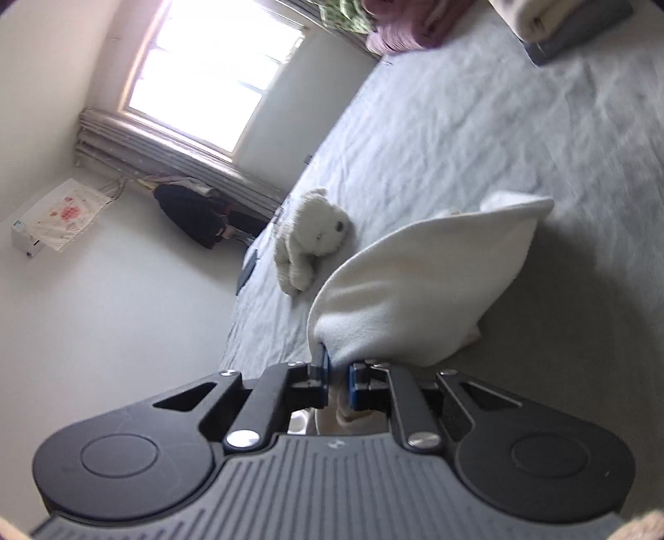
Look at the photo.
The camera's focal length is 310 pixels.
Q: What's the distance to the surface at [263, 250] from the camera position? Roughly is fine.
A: Around 1.7 m
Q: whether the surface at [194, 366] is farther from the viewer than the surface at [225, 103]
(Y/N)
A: N
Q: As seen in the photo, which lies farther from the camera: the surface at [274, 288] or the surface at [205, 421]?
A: The surface at [274, 288]
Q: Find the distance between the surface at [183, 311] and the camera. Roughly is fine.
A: Around 2.1 m
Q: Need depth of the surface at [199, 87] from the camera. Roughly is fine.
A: Around 2.2 m
